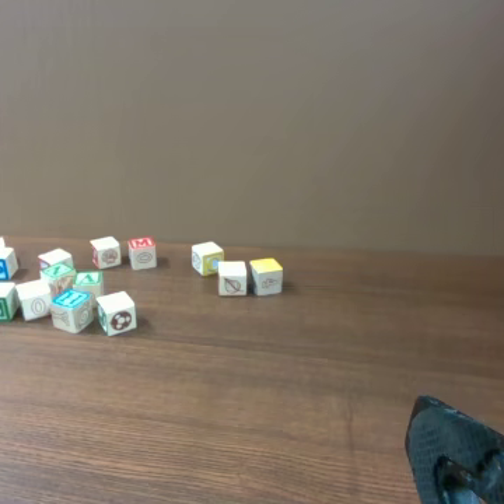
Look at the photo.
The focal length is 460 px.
how far till the fingertips are even with the cat cube at pixel x=73, y=303 Answer: 0.313 m
how far r the fingers from the pale cube at pixel x=32, y=291 Answer: 0.406 m
how much do we shift the wrist sideways to center the fingers on the cat cube at pixel x=73, y=303 Answer: left by 0.115 m
